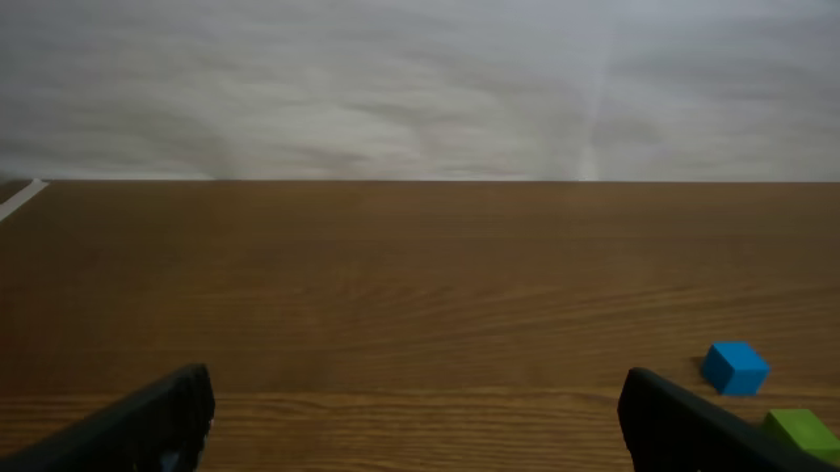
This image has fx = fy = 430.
On which side of the green cube located at (792, 425), left or right as the camera sees it, should a brace go so it doesn't tip when the gripper pulls it sideways? left
The blue cube located at (736, 369) lands on which side, left or right, if the image is flipped side-to-side? left
For a person standing where the camera is and facing the same way, which hand, right or left, is farther from the blue cube located at (736, 369)? left
